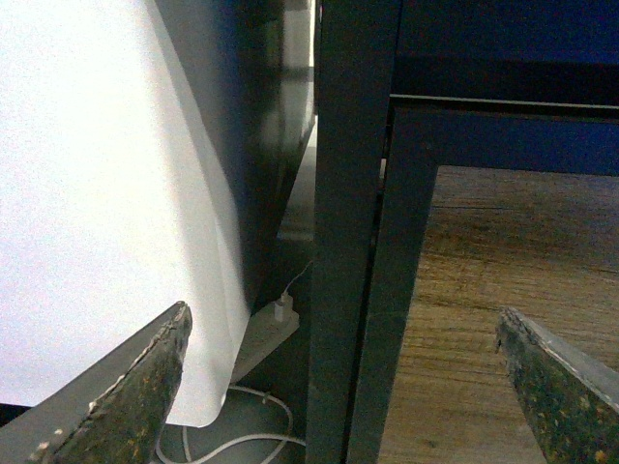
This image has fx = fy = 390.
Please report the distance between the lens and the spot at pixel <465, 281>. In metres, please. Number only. 0.262
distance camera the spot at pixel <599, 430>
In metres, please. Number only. 0.069
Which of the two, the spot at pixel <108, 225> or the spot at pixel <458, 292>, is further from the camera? spot at pixel <458, 292>
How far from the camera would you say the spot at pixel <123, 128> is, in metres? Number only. 0.189
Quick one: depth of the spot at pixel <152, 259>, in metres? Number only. 0.233
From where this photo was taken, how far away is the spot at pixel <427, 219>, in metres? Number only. 0.221
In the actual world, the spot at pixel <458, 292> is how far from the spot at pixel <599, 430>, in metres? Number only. 0.207
